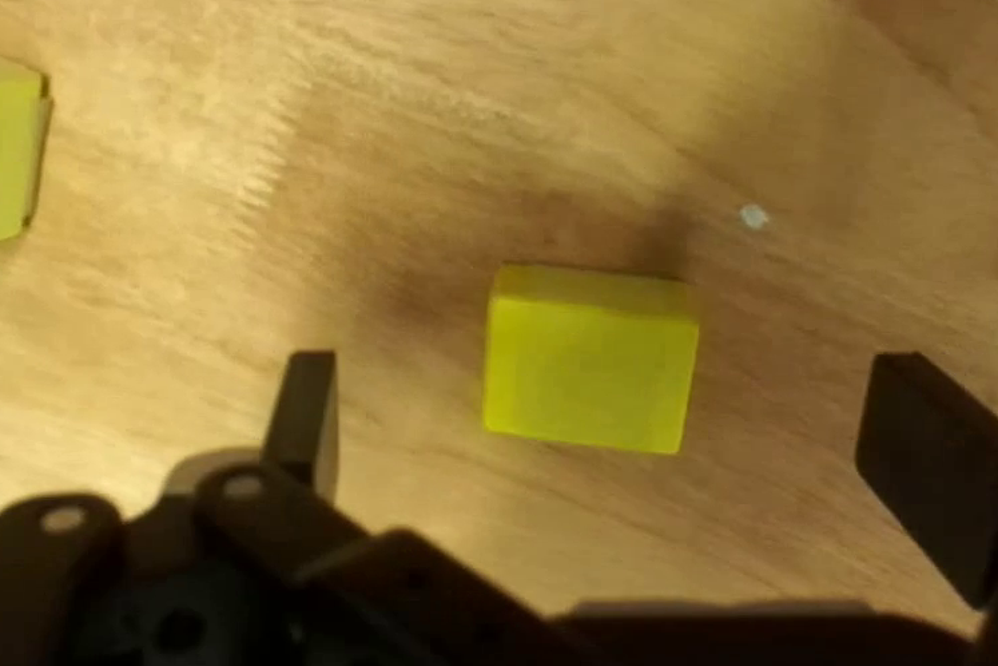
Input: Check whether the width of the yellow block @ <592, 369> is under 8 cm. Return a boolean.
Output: true
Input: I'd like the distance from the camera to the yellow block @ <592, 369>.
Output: The yellow block @ <592, 369> lies at roughly 175 mm from the camera.
